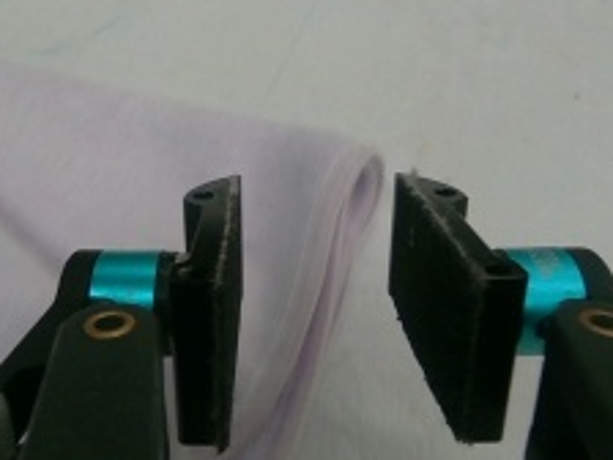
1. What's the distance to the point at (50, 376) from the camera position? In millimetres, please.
59
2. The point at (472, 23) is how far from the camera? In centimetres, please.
21.4
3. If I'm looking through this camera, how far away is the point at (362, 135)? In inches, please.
7.3
